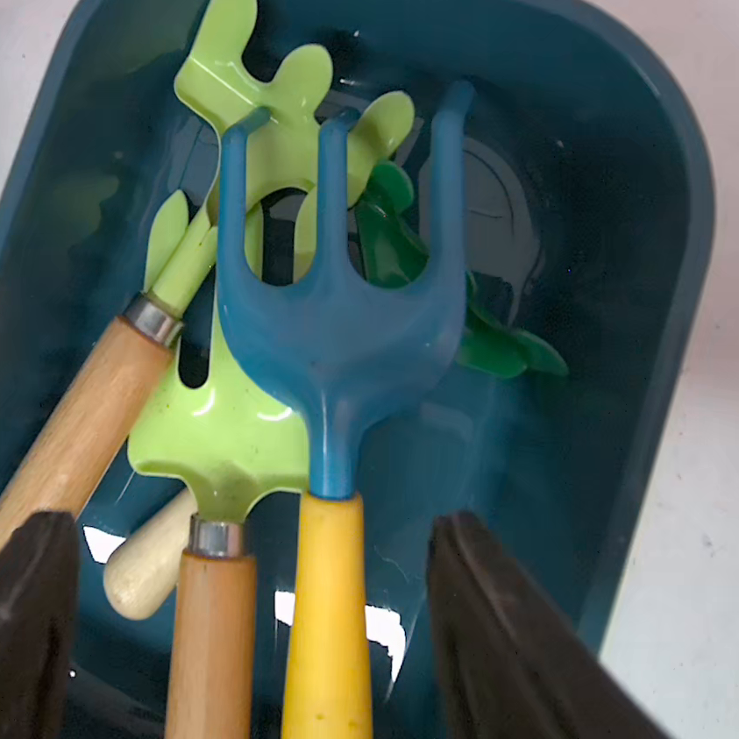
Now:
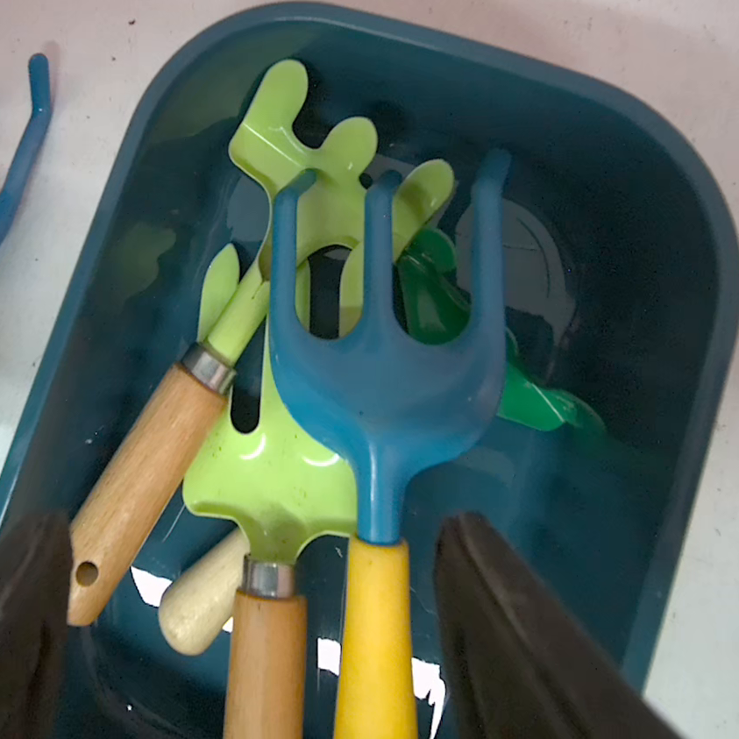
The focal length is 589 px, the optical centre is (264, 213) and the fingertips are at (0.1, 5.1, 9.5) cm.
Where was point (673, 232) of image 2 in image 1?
[645, 166]
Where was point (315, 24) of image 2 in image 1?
out of view
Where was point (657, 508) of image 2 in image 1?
[620, 454]
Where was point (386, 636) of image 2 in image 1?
[338, 594]
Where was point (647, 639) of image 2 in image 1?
[608, 587]
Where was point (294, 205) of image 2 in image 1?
[243, 144]
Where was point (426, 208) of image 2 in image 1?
[384, 145]
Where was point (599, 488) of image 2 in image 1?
[560, 434]
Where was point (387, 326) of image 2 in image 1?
[341, 271]
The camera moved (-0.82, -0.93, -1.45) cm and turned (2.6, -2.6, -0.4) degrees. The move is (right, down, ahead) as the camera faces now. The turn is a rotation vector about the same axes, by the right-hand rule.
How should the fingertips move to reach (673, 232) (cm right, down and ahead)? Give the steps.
In image 1: (645, 166)
Lens distortion: small, but non-square pixels can throw off triangulation
Depth by eye ~ 16.1 cm
Right of the camera = (x - centre x) * depth / focal length = (673 - 264) * 16.1 / 589 = 11.2 cm
Down from the camera = (y - centre y) * depth / focal length = (232 - 213) * 16.1 / 589 = 0.5 cm
From the fingertips = (right, down, depth) - fingertips = (11.2, 0.5, 16.1) - (0.1, 5.1, 9.5) = (11.1, -4.6, 6.6) cm
Between the fingers? no
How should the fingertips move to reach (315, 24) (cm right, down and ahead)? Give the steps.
In image 1: out of view, so can't triangulate
Depth by eye ~ 17.4 cm
Right of the camera ~ 1.5 cm
Down from the camera ~ -5.2 cm
From the fingertips = (right, down, depth) - fingertips = (1.5, -5.2, 17.4) - (0.1, 5.1, 9.5) = (1.4, -10.3, 7.9) cm
Between the fingers? no
